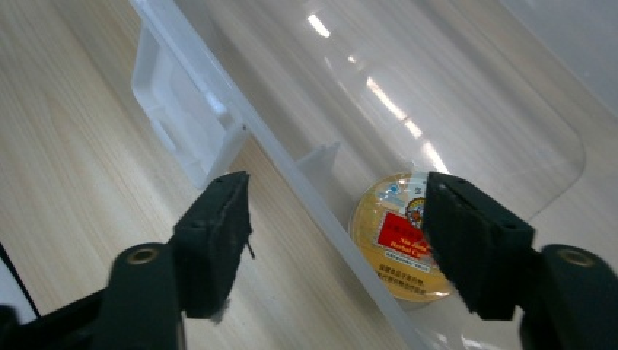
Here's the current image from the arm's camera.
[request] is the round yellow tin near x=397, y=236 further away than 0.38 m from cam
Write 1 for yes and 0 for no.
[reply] 0
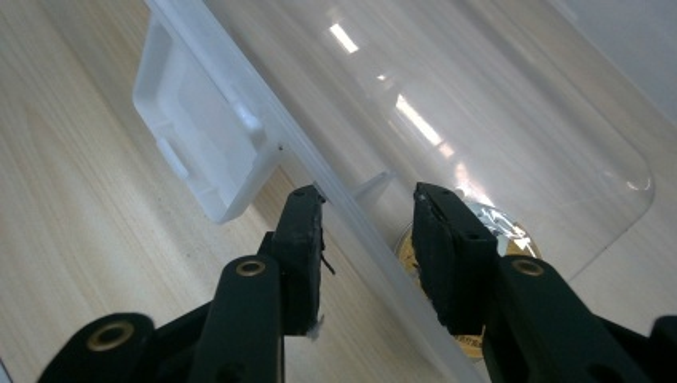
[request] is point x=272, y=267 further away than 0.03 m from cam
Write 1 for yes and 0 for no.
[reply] 1
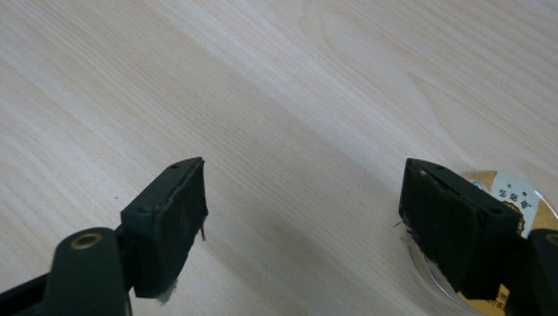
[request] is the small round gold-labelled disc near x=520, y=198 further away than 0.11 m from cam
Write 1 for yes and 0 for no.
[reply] 1
